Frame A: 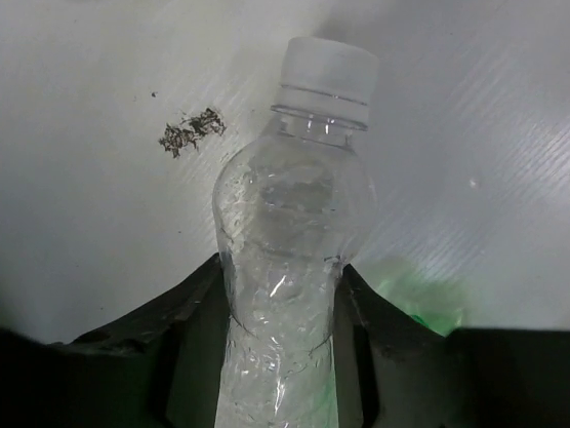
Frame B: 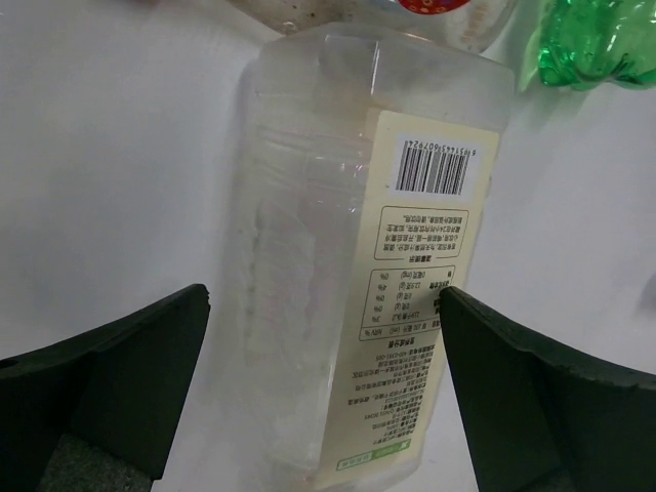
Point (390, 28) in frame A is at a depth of 6.2 in.
